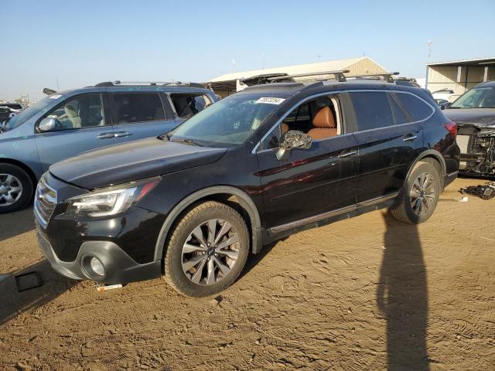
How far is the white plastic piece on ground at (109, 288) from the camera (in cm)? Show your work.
Endpoints: (96, 289), (122, 286)
Physical size: about 23.6 cm
Size in pixels = sqrt((122 - 96)^2 + (289 - 286)^2) = 26 px
Focal length: about 360 px
Distance = focal length * physical size / size in pixels = 360 * 23.6 / 26 = 326.8 cm
